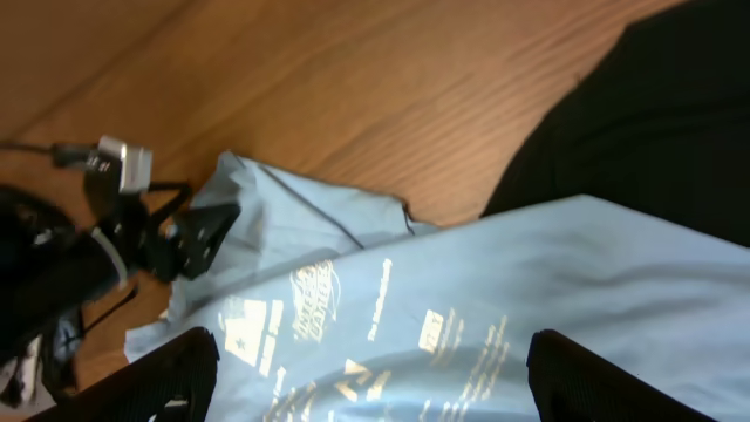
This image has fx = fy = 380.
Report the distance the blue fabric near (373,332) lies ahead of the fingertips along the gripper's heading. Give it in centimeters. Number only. 24.5
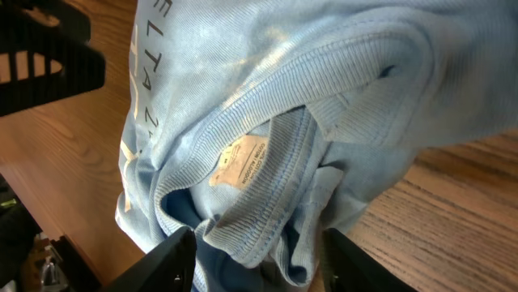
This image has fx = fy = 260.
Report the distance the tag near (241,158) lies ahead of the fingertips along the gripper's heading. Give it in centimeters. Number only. 3.6
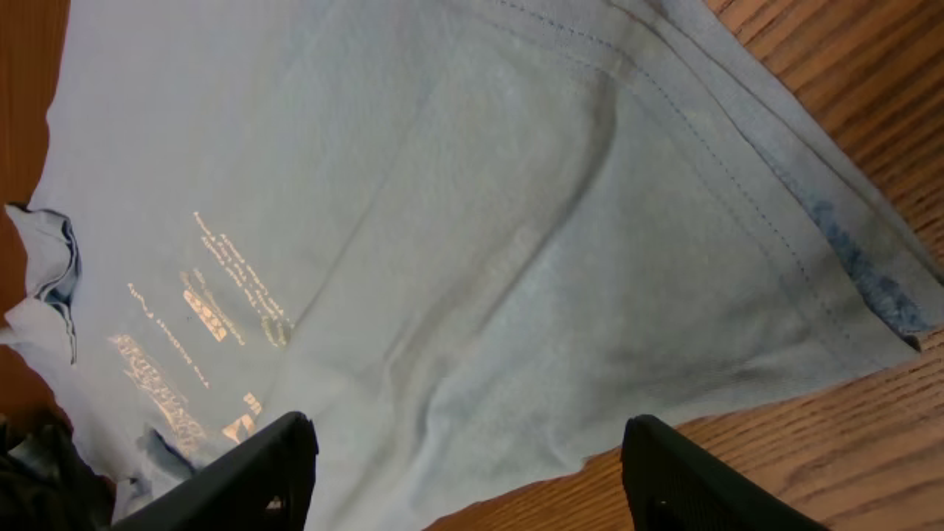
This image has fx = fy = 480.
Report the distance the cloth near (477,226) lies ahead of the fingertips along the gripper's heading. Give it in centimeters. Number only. 11.1
